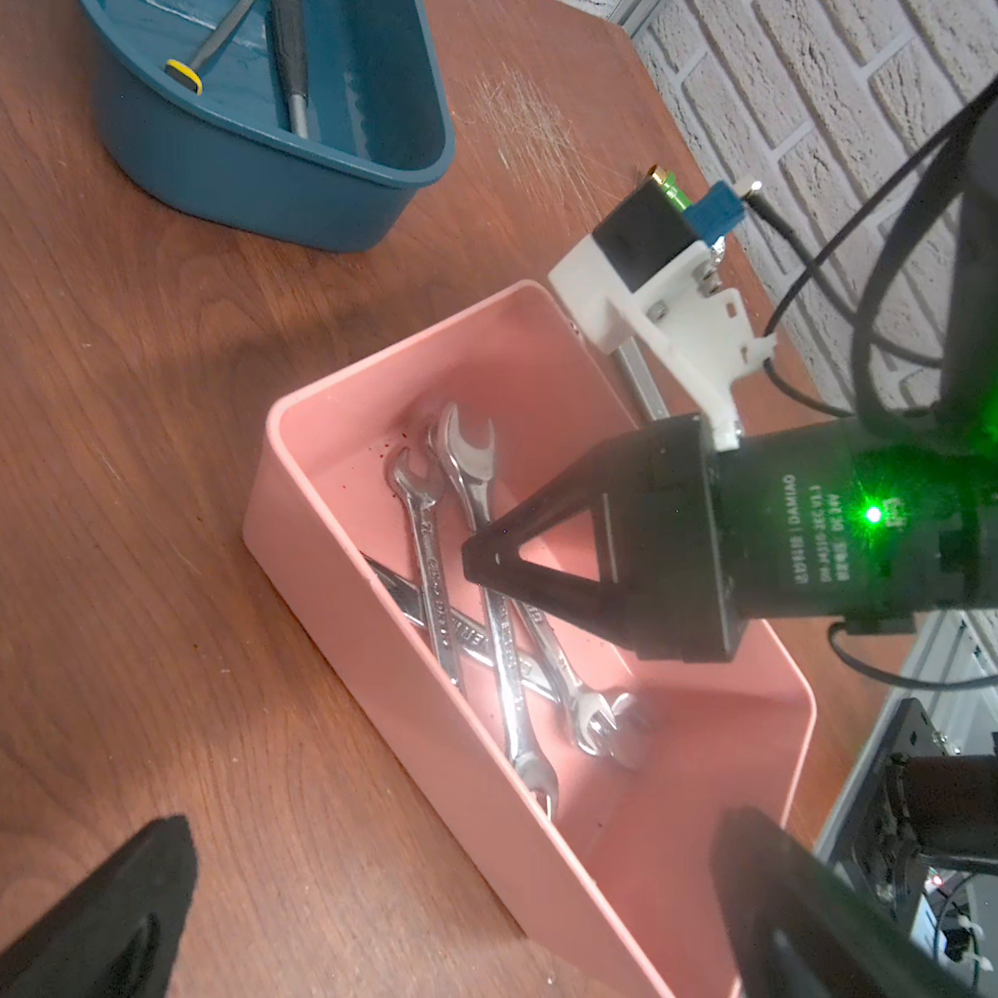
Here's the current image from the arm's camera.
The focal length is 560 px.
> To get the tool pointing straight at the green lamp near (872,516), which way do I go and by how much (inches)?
Depth aside, aligning with the green lamp near (872,516) needs a move of 4.6 inches to the right and 0.5 inches up.
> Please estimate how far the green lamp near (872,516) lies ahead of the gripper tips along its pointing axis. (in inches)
Projected onto the approach axis, the distance from the fingertips to the green lamp near (872,516) comes to 3.0 inches.
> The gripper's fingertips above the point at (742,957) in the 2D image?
Yes.
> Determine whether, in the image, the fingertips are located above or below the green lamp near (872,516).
The fingertips appear below the green lamp near (872,516) in the image.
